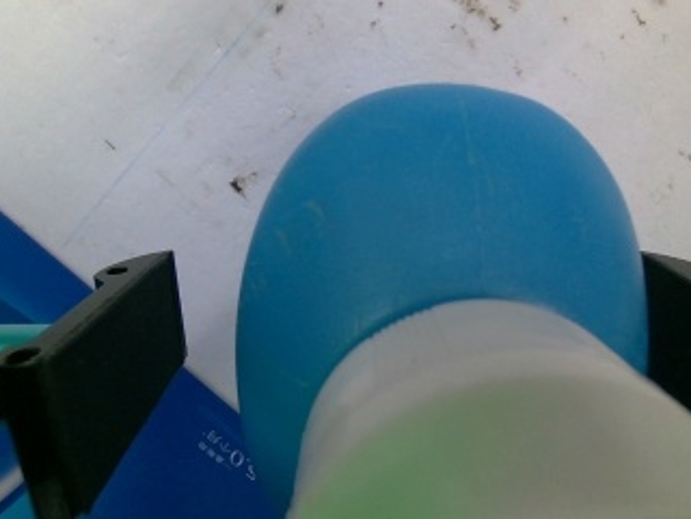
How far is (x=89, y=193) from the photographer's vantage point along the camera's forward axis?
217mm

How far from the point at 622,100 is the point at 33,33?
0.841 feet

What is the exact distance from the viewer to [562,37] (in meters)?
0.197

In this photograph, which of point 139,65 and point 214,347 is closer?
point 139,65

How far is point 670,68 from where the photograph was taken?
199 millimetres

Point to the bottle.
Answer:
(441, 217)

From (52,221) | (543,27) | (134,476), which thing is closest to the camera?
(134,476)

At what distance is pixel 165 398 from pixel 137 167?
105mm

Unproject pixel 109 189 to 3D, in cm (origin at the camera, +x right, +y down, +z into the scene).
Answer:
(-10.8, -3.2, 21.7)

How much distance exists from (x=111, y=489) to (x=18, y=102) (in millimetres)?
167

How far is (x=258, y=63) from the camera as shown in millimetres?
202

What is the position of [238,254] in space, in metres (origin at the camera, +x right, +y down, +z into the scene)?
(-0.050, -0.003, 0.224)

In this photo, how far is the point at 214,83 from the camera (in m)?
0.204

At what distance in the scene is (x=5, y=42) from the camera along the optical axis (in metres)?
0.202

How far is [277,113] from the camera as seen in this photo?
0.207 m

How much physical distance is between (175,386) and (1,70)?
6.21 inches

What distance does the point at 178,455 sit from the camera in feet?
0.633

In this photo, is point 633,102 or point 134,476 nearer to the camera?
point 134,476
